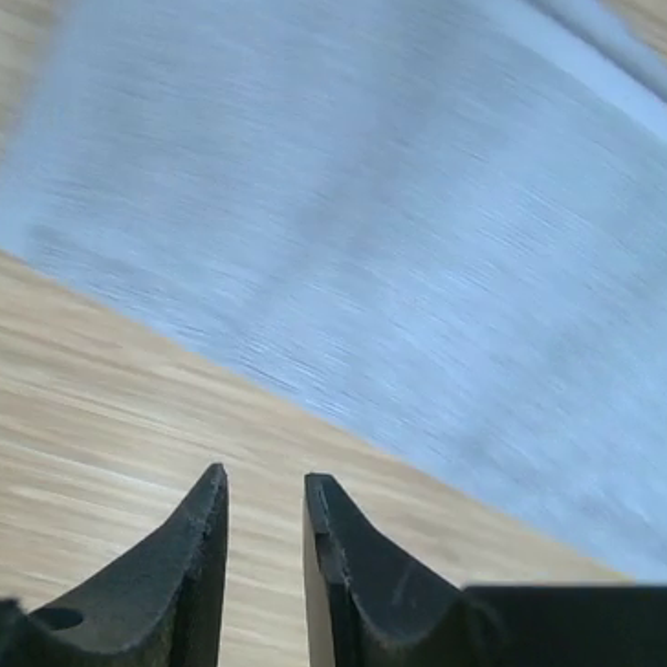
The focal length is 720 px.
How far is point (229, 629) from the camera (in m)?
0.30
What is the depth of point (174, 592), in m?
0.09
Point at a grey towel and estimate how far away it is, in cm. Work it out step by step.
Position in the image: (396, 184)
Edges: (387, 448), (609, 18)
Size in pixels = √((609 − 387)² + (448 − 18)²) = 484 px
Physical size ≈ 13.7 cm
Depth = focal length × physical size ÷ size in pixels = 720 × 13.7 ÷ 484 = 20.4 cm
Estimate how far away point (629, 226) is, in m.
0.20
